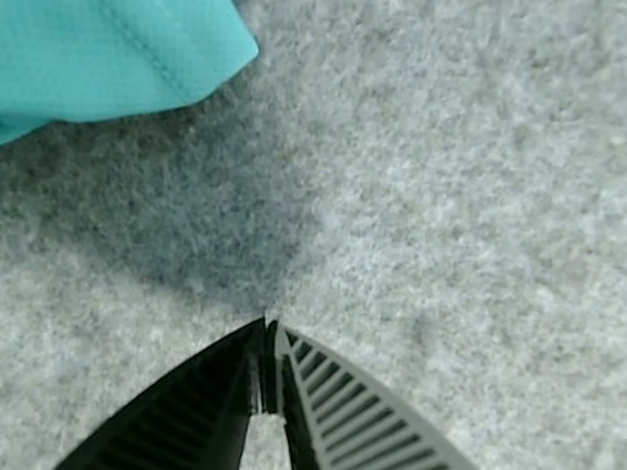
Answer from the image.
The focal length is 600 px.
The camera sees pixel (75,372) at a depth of 13.1 centimeters.
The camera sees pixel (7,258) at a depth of 12.4 centimeters.
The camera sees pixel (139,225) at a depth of 12.5 centimeters.
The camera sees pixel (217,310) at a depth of 13.0 centimeters.
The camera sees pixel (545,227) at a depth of 13.1 centimeters.
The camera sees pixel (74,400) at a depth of 13.3 centimeters.
